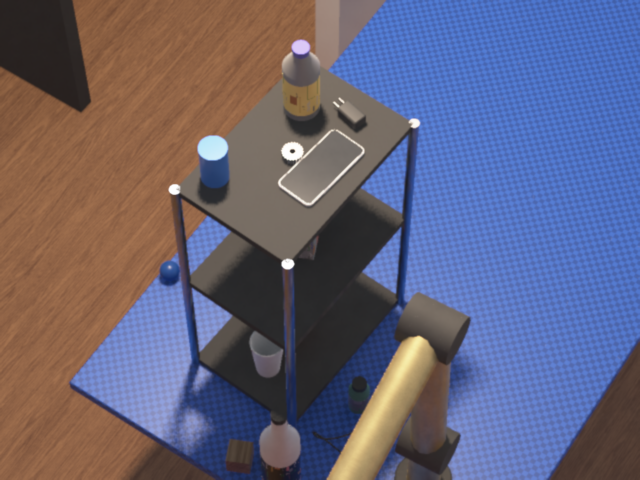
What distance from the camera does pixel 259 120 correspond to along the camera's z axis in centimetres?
312.7

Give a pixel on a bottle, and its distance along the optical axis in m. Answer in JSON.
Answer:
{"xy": [301, 83], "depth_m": 3.032}

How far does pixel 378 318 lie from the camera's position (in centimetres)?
362.4

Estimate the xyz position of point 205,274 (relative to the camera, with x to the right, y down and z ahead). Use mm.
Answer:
(-215, 65, 3319)

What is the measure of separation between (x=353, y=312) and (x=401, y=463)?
0.359 m

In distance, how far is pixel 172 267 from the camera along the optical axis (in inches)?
144.05

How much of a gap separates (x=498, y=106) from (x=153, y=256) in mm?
1035

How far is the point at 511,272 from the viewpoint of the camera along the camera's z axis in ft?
12.146

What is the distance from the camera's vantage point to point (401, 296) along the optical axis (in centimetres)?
363.3

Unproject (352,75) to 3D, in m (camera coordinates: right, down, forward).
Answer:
(0.073, -0.370, 3.971)

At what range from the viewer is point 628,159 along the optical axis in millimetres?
3853

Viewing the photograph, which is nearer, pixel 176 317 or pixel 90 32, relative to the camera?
pixel 176 317

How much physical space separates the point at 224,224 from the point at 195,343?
1.797 ft

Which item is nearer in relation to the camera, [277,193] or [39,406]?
[277,193]

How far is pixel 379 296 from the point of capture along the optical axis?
3.651 metres

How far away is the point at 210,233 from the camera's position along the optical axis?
147.67 inches

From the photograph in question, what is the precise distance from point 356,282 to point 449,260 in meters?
0.208

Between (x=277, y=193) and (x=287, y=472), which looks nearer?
(x=277, y=193)
